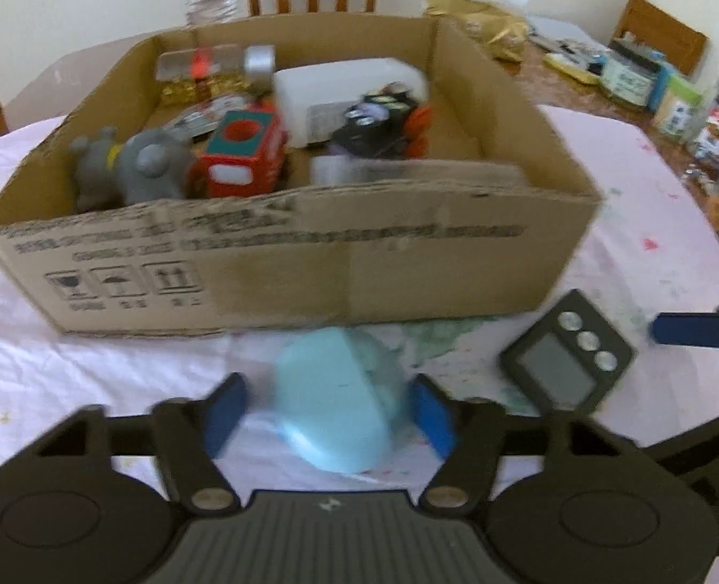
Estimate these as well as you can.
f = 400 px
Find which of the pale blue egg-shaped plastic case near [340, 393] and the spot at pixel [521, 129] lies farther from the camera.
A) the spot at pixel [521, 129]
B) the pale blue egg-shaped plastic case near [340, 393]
A) the spot at pixel [521, 129]
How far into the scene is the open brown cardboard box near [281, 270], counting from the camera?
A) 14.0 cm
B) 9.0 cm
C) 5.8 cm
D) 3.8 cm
A) 14.0 cm
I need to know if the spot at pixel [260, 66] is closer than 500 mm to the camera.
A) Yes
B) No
A) Yes
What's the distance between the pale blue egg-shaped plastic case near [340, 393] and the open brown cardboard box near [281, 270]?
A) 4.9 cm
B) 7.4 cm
A) 4.9 cm
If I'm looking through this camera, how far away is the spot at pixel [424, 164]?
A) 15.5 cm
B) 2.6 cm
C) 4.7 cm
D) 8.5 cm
A) 15.5 cm
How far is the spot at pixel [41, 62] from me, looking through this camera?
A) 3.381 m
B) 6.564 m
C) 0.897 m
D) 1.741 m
C) 0.897 m
